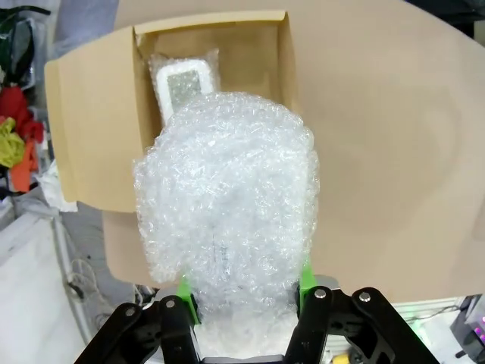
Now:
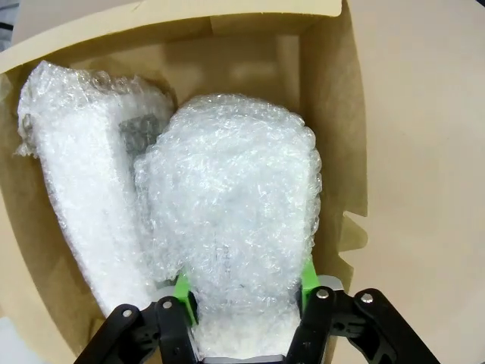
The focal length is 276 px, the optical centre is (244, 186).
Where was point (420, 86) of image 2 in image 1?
[347, 50]
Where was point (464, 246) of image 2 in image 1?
[397, 156]
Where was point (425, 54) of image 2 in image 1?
[351, 32]
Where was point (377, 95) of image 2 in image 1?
[320, 55]
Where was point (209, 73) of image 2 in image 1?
[232, 44]
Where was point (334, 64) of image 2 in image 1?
[285, 37]
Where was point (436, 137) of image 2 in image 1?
[360, 79]
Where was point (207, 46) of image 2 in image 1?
[231, 31]
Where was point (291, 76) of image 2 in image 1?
[272, 46]
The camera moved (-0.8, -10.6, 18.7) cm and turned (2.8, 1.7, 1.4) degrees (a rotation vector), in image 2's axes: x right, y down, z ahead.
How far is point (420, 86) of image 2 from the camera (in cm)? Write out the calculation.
In image 1: (347, 50)
Lens distortion: too large to triangulate
Estimated depth ≈ 18.9 cm
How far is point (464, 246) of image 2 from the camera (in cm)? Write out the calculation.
In image 1: (397, 156)
Lens distortion: too large to triangulate
Estimated depth ≈ 24.2 cm
